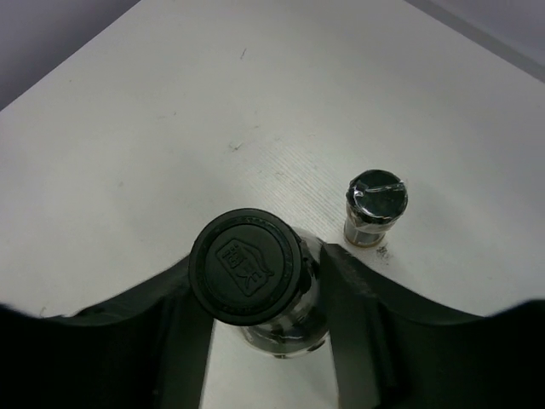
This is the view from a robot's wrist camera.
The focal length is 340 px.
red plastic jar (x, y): no red plastic jar visible
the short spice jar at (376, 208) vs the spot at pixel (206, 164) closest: the short spice jar at (376, 208)
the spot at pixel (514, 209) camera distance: 0.316 metres
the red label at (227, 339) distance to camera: not in view
